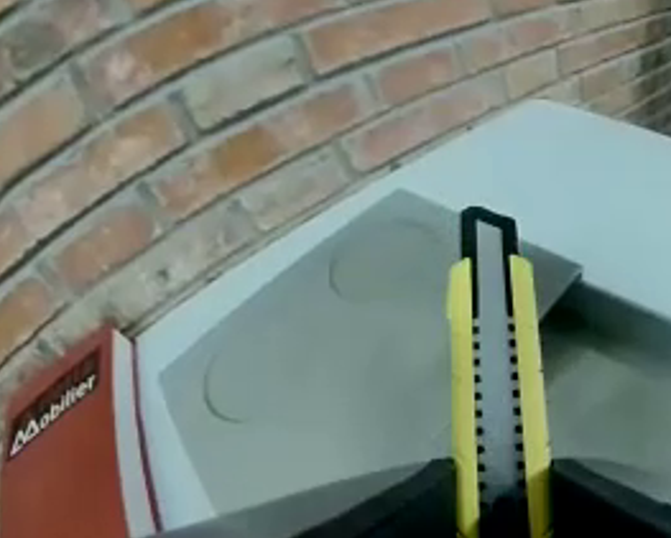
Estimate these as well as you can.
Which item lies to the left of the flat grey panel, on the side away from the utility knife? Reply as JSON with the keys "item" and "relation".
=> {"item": "red book-like object with a dark label", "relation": "to the left of the grey panel"}
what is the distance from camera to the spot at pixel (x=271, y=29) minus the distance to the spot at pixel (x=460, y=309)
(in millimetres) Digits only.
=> 222
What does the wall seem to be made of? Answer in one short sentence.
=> The wall seems to be made of bricks with mortar between them.
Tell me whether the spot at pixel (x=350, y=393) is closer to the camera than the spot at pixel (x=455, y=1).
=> yes
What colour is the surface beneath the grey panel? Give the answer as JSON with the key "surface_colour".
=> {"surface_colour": "white"}
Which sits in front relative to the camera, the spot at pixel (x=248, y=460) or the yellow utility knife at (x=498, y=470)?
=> yellow utility knife at (x=498, y=470)
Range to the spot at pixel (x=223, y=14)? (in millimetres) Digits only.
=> 315
